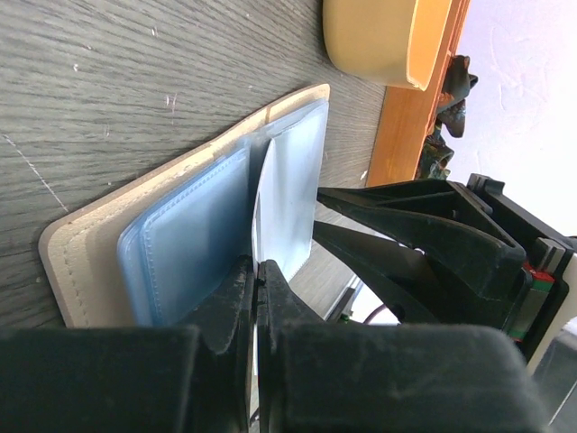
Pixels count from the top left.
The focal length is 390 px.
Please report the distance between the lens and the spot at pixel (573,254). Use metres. About 0.156 m.
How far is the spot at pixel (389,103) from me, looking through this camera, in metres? 0.410 m.
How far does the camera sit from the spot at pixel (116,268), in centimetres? Maybe 9.3 cm.
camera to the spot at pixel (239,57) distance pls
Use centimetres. 12.7 cm.
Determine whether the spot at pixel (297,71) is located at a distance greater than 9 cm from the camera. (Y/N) Y
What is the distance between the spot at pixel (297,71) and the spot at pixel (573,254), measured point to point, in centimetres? My estimate is 13.3 cm.
